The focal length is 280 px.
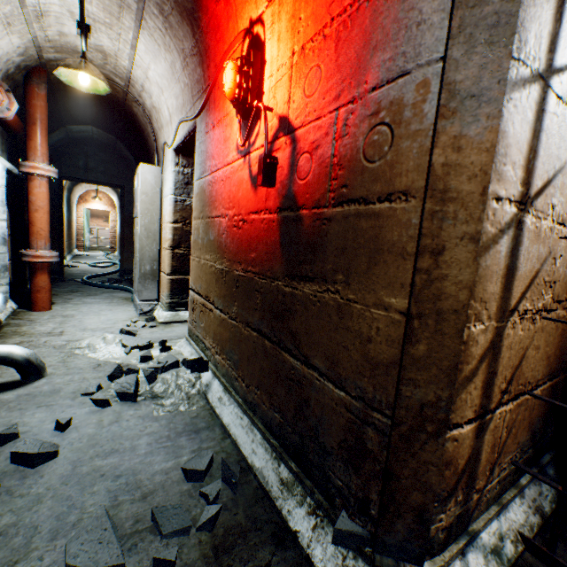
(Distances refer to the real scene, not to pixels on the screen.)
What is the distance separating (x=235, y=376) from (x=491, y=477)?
4.27 feet

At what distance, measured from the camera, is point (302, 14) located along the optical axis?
1184mm

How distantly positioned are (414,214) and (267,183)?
0.75 metres

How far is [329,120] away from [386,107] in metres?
0.26

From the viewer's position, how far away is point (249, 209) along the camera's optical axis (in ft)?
5.28

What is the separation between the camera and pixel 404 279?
2.63 feet

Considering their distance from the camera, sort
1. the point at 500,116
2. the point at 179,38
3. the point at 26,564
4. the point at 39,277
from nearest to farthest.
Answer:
the point at 500,116 → the point at 26,564 → the point at 179,38 → the point at 39,277

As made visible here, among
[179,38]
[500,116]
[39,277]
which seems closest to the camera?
[500,116]

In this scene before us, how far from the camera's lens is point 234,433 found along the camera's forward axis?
1.57m

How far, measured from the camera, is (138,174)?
145 inches

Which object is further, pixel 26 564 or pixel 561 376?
pixel 561 376

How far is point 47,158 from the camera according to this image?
11.5 ft

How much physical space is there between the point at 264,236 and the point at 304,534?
1.25 m

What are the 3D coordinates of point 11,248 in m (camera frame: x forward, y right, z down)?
(3.77, -3.61, -0.47)

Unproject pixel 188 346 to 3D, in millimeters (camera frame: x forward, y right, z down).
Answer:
(2594, -871, 580)

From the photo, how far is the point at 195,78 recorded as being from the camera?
7.78ft

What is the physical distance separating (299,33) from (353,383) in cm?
143

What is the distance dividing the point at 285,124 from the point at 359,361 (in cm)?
108

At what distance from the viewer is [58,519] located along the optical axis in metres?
1.08

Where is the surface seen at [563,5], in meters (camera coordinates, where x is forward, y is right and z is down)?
(0.77, 0.76, -0.76)

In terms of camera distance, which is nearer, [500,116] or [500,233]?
[500,116]

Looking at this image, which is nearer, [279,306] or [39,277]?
[279,306]

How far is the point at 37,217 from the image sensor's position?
3.49 metres
